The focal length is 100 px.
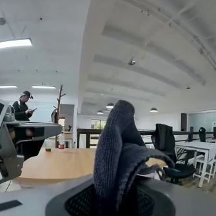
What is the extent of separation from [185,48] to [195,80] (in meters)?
2.483

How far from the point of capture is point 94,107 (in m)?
7.450

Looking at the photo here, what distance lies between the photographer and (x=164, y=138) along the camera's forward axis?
1502 mm

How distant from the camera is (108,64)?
3.947m

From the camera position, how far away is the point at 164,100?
19.887ft

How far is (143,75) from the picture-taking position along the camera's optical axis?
4633 mm

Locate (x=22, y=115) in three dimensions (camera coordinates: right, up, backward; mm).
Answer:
(-1835, -92, -1738)

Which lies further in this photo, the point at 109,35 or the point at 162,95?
the point at 162,95

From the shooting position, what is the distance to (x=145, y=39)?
8.690 ft

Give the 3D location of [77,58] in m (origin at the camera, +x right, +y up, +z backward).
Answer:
(-1.209, 2.026, -3.776)

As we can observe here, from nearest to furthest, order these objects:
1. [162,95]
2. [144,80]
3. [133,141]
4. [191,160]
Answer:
1. [133,141]
2. [191,160]
3. [144,80]
4. [162,95]

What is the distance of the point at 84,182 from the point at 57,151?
3.767 feet

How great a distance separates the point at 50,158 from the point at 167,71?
5.045 m

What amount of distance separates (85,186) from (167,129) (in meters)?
1.941

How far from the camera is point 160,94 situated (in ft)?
19.923

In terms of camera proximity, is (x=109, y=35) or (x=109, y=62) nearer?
(x=109, y=35)

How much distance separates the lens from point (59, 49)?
321.2cm
